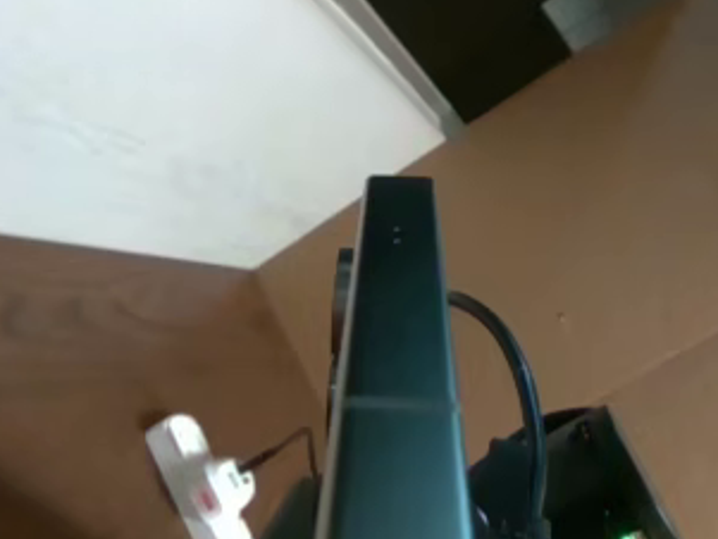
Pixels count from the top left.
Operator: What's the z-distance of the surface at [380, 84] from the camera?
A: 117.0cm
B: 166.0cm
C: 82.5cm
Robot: C
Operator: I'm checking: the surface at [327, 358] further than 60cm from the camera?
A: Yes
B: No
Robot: A
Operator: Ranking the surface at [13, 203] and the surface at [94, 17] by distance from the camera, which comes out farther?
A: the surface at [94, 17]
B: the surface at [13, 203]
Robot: B
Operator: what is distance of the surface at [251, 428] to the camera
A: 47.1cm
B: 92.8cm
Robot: B
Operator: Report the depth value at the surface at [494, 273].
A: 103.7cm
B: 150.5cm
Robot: A
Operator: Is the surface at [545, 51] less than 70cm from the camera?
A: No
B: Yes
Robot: A
